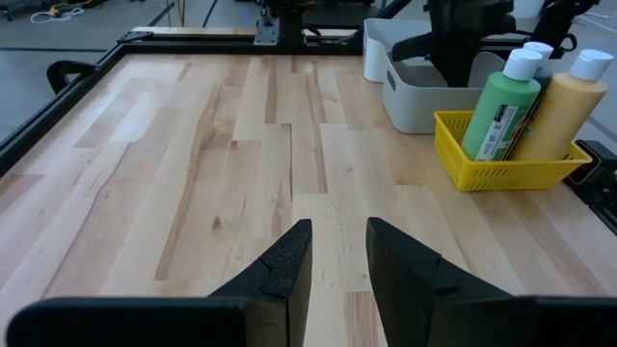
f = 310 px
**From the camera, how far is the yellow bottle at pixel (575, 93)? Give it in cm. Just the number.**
31.1

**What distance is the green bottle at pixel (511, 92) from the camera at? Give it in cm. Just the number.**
30.6

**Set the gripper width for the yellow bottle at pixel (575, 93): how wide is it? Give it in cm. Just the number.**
4.9

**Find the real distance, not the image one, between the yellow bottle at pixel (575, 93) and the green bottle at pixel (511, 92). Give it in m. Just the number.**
0.069

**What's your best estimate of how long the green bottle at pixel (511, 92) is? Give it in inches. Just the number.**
4.8

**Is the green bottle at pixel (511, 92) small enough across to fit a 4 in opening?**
Yes.

